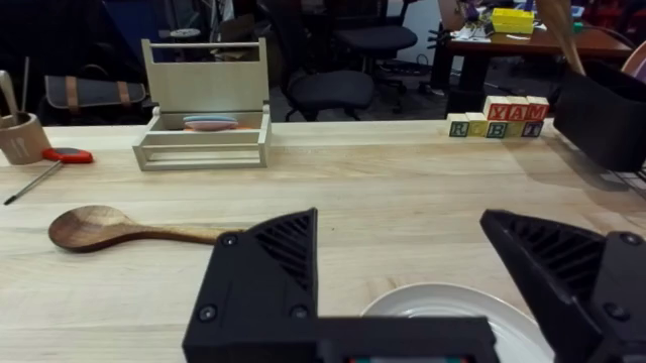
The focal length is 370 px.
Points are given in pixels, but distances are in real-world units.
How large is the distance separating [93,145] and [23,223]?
7.69 inches

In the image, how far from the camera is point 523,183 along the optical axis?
509 mm

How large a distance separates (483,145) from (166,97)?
0.526 metres

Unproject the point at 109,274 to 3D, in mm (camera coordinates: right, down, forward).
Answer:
(-219, 93, 382)

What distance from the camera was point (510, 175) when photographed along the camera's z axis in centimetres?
52.3

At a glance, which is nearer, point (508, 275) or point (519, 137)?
point (508, 275)

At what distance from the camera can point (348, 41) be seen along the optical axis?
2500mm

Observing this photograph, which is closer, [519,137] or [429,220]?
[429,220]

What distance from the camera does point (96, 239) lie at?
41.6 cm

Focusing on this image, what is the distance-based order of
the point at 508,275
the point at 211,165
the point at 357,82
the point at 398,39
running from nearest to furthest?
1. the point at 508,275
2. the point at 211,165
3. the point at 357,82
4. the point at 398,39

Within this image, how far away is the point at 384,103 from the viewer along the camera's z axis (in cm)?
285.9

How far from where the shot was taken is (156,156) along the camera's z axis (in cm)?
55.5

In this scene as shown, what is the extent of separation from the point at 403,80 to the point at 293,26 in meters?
1.574

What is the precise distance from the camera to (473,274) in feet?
1.242

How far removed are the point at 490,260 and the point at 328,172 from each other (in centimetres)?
24.1

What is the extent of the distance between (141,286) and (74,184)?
247 mm

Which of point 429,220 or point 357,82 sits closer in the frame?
point 429,220

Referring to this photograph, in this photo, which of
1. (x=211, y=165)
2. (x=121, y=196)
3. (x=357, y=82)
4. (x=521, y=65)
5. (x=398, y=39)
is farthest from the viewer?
(x=521, y=65)

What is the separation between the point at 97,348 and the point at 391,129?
1.682ft

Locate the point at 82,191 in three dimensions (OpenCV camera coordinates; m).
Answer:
(-0.325, 0.008, 0.502)

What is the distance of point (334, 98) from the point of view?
2095mm

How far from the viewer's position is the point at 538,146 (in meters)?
0.592

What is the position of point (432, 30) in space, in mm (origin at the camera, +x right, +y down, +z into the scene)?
(862, -1185, 2819)
